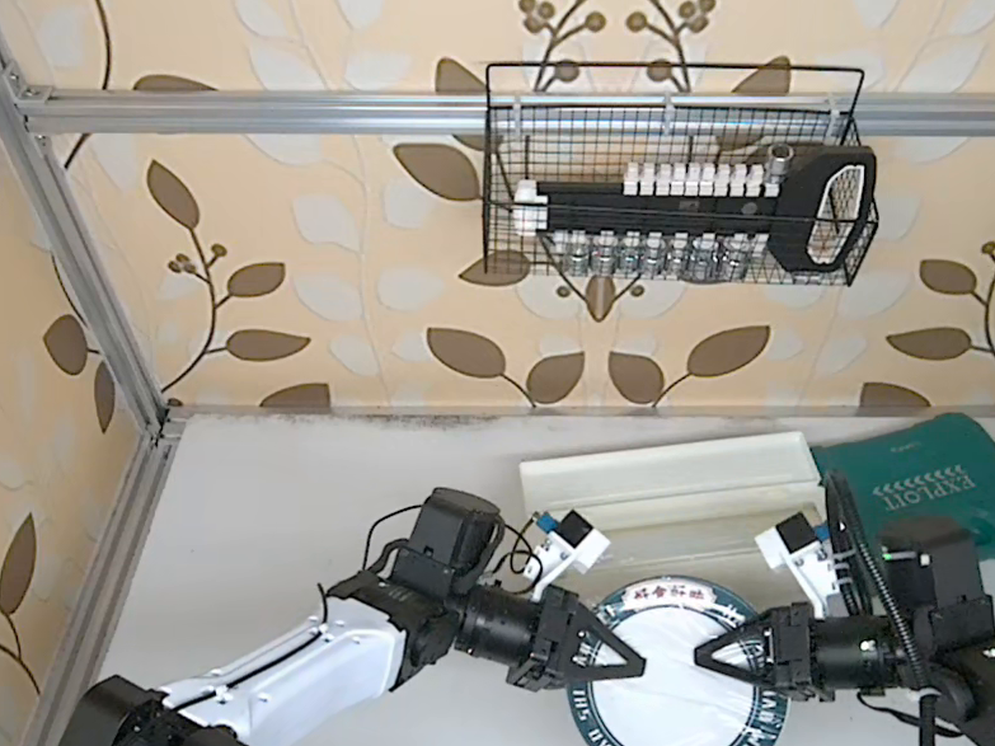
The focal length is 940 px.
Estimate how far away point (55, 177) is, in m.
1.002
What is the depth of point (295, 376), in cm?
123.5
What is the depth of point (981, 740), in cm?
60.8
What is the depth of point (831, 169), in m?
0.824
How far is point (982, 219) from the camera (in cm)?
104.7
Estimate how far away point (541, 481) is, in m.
1.051
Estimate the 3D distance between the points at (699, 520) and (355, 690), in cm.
53.3
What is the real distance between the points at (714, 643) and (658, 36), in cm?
57.7
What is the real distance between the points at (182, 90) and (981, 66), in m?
0.792
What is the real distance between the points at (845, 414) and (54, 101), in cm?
99.5
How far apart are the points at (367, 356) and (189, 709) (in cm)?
76.7
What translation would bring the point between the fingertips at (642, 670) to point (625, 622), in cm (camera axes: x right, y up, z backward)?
-1.3, 3.9, -1.1
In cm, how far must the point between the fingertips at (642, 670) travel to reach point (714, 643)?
6.4
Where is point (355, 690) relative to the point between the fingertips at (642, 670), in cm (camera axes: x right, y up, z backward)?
-20.6, 1.5, 16.3
